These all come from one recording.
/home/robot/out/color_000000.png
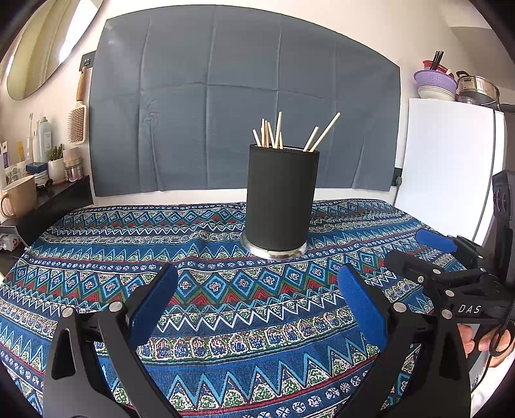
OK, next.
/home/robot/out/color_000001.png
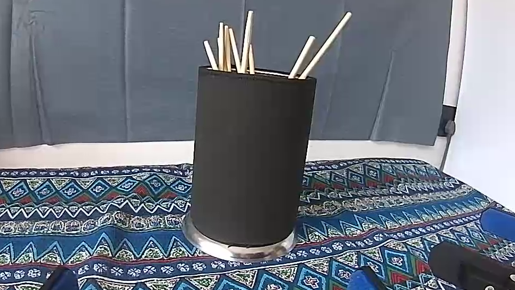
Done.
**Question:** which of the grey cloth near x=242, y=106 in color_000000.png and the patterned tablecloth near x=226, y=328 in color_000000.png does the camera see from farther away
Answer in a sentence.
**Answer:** My answer is the grey cloth.

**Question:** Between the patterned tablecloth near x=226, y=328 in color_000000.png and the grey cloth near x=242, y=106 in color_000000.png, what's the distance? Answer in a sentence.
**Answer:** That's roughly 528 millimeters.

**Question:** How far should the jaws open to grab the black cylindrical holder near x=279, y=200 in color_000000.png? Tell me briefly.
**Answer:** Close to 99 millimeters.

